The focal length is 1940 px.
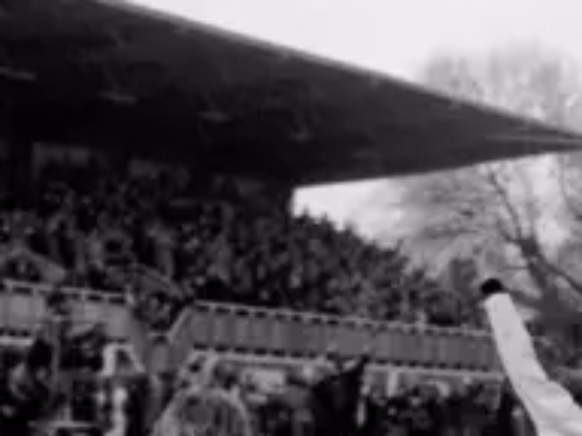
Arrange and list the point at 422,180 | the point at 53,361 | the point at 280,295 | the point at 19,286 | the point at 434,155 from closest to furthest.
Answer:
the point at 53,361 < the point at 19,286 < the point at 280,295 < the point at 434,155 < the point at 422,180

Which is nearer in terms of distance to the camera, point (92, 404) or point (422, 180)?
point (92, 404)

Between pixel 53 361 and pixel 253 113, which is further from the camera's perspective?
pixel 253 113

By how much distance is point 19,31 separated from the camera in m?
38.0

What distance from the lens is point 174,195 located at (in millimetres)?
45890

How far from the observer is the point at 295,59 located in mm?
40409

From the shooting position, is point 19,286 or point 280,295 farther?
point 280,295

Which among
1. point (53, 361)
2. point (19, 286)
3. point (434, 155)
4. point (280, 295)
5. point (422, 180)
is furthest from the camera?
point (422, 180)

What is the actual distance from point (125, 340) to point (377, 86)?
1011 cm

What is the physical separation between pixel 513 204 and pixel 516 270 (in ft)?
8.06

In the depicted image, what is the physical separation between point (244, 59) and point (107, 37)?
10.5ft

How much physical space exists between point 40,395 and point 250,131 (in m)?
19.1

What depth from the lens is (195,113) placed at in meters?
44.4

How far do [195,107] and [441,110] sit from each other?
18.9 ft

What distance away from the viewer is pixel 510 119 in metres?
45.9

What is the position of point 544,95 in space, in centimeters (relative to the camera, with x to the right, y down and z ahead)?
(900, -440, 6906)

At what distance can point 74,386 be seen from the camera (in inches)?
1164

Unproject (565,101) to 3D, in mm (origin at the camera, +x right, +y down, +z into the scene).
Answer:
(9723, -4176, 68768)

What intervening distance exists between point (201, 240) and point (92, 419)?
12527mm

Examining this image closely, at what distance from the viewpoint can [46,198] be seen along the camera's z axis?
39788mm

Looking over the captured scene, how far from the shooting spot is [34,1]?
35.7m

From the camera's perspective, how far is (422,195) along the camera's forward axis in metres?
70.5

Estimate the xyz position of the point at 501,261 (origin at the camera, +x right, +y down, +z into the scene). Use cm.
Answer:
(753, 157, 6953)
